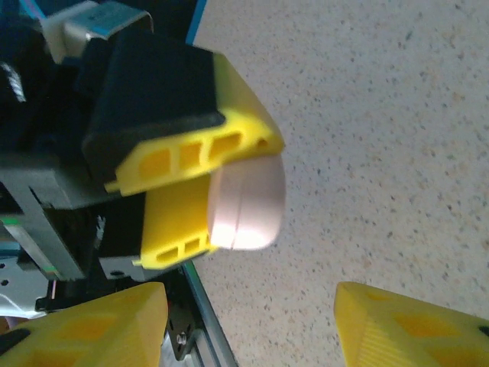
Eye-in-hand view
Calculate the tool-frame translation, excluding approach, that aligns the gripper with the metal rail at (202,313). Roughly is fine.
5 cm left and 21 cm down.
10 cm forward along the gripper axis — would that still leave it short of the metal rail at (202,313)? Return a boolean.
True
